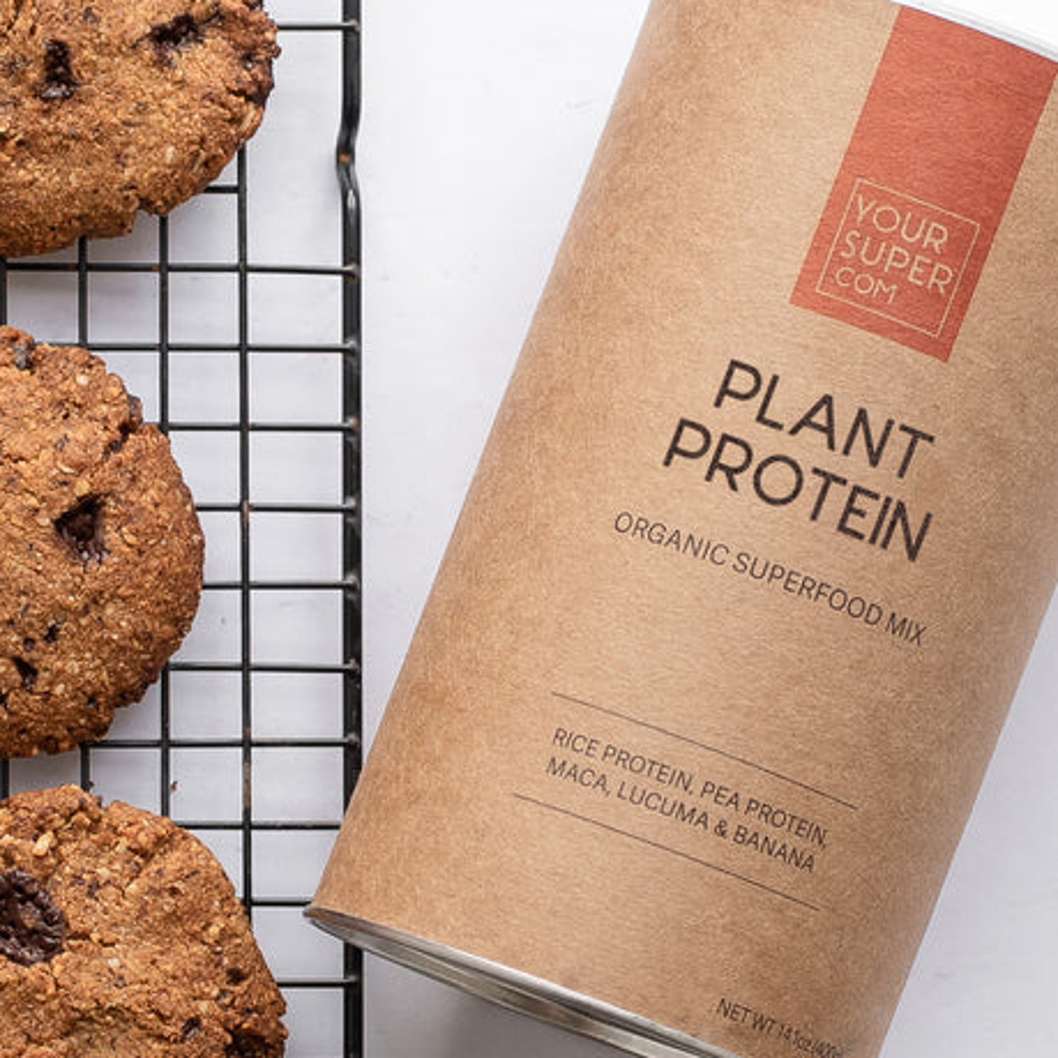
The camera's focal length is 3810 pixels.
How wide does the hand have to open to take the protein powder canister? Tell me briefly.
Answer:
The real-world width of the protein powder canister is close to 9.0 cm.
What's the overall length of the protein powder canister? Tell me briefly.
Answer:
The longest measurement of the protein powder canister is around 16.8 cm.
